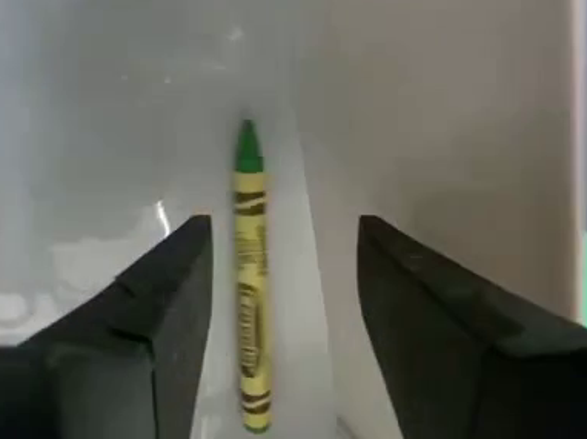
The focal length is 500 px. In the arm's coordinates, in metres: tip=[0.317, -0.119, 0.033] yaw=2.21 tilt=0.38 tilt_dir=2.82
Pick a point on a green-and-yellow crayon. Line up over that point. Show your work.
Green-and-yellow crayon: pixel (249, 269)
Where the gripper would land: (257, 214)
Gap right in the picture ≈ -0.002 m
Gap up in the picture ≈ -0.015 m
Picture right, in the arm's axes = (cos(yaw), sin(yaw)) = (cos(2.21), sin(2.21)) = (-0.597, 0.803)
Picture up, in the arm's axes = (-sin(yaw), cos(yaw)) = (-0.803, -0.597)
Move = gap right × picture right + gap up × picture up = -0.002 × (-0.597, 0.803) + (-0.015) × (-0.803, -0.597) = (0.013, 0.007) m
Target = tip + move = (0.317, -0.119) + (0.013, 0.007) = (0.330, -0.112) m
Length of the move = √(0.013² + 0.007²) = 0.015 m
Lined up already (within 0.02 m)? 0.015 < 0.02, so yes
